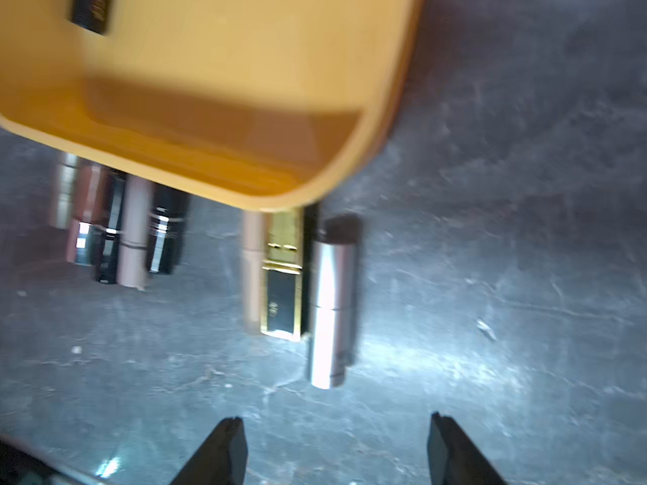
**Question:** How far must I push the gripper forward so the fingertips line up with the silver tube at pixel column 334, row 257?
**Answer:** 9.2 cm

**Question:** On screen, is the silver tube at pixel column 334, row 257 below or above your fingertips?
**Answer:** above

